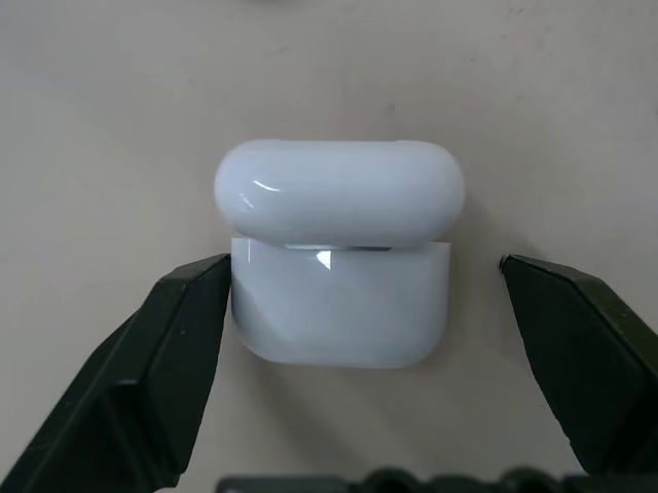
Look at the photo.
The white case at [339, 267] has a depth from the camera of 8 centimetres.
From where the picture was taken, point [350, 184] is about 7 centimetres away.
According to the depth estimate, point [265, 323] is 9 centimetres from the camera.
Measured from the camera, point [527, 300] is 8 centimetres away.
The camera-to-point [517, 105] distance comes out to 10 centimetres.
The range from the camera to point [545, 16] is 10 centimetres.
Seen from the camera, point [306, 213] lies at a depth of 7 centimetres.
